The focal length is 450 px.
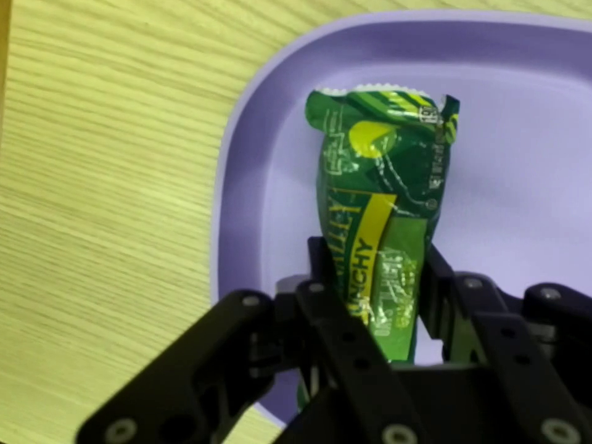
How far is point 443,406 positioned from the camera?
85 millimetres

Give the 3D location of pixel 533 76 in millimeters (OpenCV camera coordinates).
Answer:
(91, -55, 173)

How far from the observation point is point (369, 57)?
6.77 inches

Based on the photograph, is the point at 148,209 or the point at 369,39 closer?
the point at 369,39

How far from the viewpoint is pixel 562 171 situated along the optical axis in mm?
182

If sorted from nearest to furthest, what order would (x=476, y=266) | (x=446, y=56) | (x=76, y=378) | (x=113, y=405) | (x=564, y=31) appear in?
(x=113, y=405), (x=564, y=31), (x=446, y=56), (x=476, y=266), (x=76, y=378)

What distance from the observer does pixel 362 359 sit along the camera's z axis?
0.289 ft

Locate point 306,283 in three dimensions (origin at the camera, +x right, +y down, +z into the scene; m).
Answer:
(0.003, 0.017, 0.127)

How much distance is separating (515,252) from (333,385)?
13.8 centimetres

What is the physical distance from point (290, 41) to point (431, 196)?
0.297 ft

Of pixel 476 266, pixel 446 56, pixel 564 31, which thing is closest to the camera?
pixel 564 31

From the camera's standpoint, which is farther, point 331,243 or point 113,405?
point 331,243

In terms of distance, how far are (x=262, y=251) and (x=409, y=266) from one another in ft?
0.275

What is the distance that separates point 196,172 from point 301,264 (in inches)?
2.55

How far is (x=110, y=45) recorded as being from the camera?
0.194 metres

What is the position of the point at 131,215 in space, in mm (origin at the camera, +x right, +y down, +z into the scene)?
(-80, -3, 218)

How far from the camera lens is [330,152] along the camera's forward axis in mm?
143

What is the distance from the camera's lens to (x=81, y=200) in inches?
8.64

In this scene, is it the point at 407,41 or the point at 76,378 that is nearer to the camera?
the point at 407,41

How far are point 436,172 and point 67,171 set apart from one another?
172 mm

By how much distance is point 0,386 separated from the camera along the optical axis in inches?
10.41

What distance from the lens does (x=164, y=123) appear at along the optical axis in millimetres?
201

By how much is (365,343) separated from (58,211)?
0.619ft
